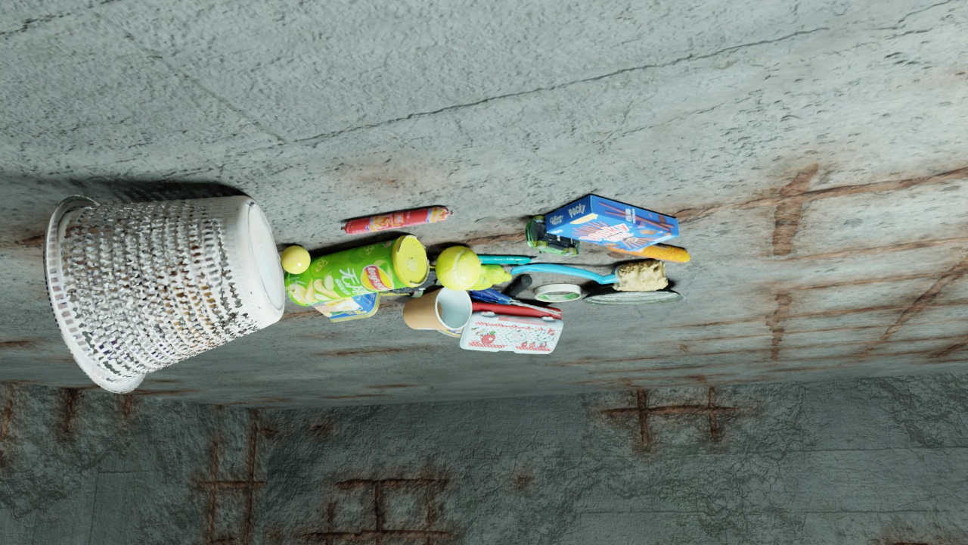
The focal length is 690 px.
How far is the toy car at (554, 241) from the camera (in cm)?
90.4
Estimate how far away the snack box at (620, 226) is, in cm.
88.5
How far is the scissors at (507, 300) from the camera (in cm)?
122.4
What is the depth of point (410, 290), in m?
1.05
